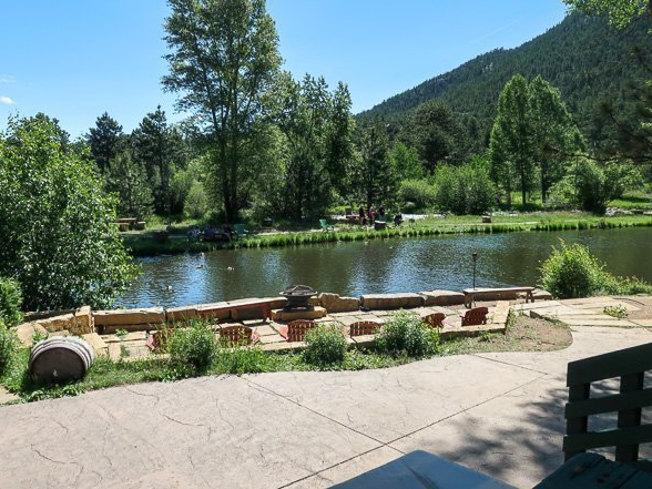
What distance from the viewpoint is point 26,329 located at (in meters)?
7.60

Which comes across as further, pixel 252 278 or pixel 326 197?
pixel 326 197

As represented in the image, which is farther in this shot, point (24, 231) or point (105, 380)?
point (24, 231)

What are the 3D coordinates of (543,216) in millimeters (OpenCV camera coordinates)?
(17897, -2279, 43824)

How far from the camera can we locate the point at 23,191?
1024cm

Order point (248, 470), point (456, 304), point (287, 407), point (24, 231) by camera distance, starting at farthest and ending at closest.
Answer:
point (456, 304) → point (24, 231) → point (287, 407) → point (248, 470)

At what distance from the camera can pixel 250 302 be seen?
34.9 feet

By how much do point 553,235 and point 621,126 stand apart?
29975mm

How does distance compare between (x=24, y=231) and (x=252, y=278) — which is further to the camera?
(x=252, y=278)

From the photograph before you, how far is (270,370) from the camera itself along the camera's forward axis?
6.16m

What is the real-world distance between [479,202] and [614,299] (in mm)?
38328

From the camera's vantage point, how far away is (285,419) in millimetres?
4734

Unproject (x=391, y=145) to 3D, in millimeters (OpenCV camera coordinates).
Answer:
(9979, -14965, 80181)

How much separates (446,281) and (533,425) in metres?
13.9

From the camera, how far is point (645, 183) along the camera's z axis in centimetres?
5213

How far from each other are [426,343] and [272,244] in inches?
896

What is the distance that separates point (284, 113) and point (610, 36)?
3472 cm

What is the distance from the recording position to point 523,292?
1315cm

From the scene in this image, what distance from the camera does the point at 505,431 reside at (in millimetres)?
4414

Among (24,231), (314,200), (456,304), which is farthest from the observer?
(314,200)

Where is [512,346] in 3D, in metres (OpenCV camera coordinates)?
(2.54, 1.39, 7.24)

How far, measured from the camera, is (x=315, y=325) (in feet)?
26.9

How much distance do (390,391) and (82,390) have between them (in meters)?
3.22
